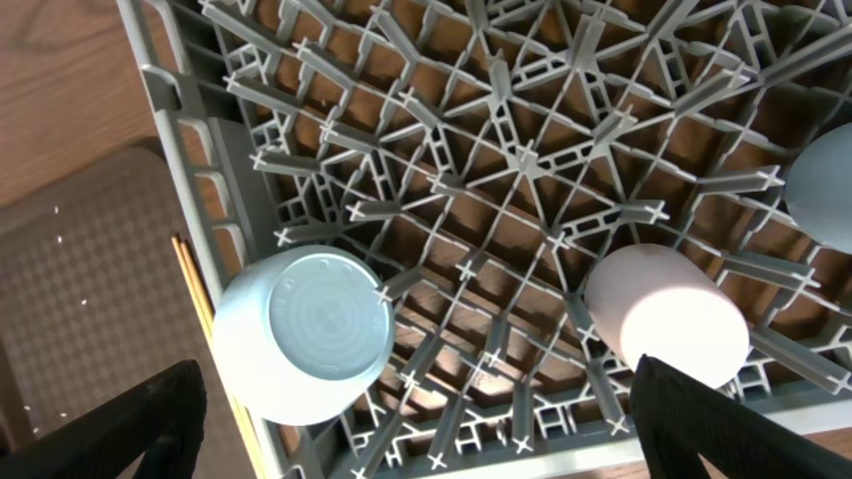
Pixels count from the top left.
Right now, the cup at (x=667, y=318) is 16.6cm from the gripper tips.
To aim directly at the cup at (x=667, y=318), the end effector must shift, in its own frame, down.
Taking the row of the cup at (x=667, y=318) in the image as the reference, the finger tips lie below it.
